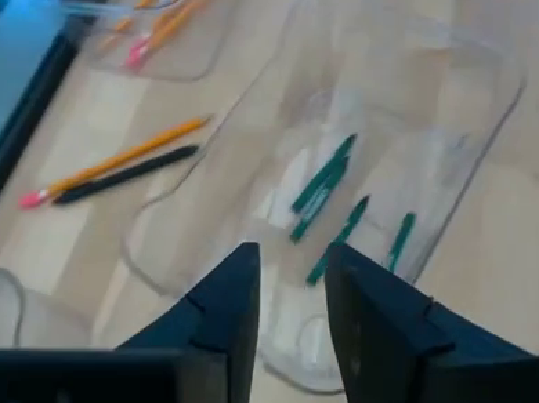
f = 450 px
the pencil located at (181, 130) separation from fingertips: 341 mm
